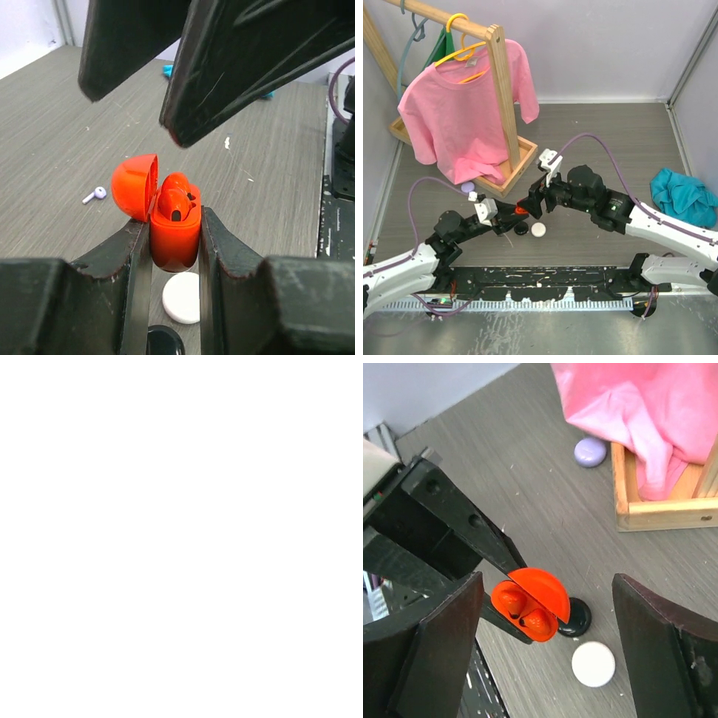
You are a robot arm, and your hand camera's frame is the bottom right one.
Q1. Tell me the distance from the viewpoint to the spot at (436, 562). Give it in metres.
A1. approximately 0.20m

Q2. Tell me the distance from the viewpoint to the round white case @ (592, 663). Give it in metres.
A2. approximately 0.33m

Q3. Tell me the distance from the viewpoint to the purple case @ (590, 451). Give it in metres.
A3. approximately 0.43m

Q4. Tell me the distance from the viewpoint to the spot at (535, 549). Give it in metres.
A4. approximately 0.42m

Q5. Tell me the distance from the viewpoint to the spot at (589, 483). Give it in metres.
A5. approximately 0.44m

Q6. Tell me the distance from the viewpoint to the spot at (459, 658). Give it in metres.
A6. approximately 0.11m

